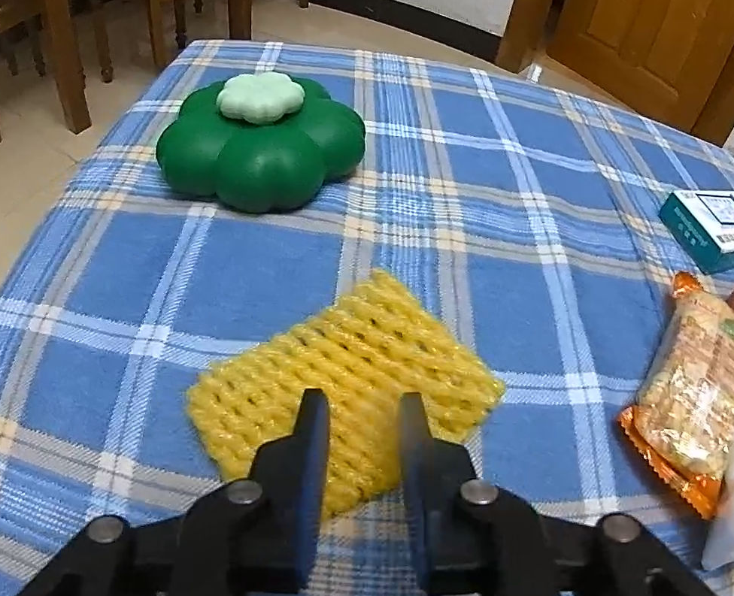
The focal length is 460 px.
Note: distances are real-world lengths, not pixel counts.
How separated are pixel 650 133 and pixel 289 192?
29.9cm

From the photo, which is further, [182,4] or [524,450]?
[182,4]

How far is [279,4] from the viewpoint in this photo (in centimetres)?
191.1

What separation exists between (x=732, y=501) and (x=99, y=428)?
205 mm

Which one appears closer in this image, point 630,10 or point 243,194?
point 243,194

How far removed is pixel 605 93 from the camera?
173.3 cm

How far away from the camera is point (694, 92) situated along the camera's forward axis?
55.90 inches

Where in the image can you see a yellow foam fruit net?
(343, 385)

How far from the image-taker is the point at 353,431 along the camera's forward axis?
0.415ft

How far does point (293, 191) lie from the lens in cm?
18.1

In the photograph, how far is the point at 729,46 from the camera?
3.885 feet

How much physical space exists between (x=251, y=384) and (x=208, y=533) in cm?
6.8

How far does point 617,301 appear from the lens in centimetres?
18.3

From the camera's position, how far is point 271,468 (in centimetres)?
8.6

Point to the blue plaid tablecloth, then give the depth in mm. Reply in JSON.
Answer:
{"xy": [524, 209], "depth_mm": 212}

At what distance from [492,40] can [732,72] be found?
1004mm

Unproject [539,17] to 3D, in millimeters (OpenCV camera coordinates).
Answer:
(727, -1173, 1587)

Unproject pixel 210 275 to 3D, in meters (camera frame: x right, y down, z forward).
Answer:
(-0.058, -0.008, 0.165)
